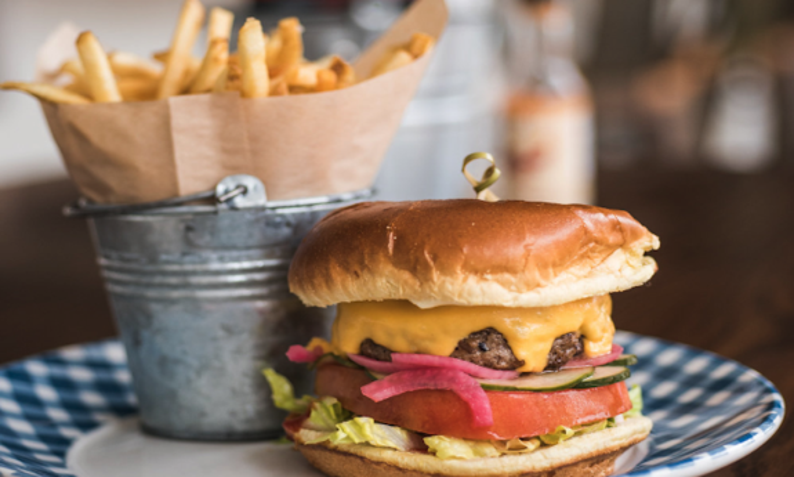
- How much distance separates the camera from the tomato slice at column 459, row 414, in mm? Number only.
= 376
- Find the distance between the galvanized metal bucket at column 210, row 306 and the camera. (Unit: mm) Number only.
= 442
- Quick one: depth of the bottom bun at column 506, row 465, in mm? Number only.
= 372
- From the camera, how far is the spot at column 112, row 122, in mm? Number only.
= 423
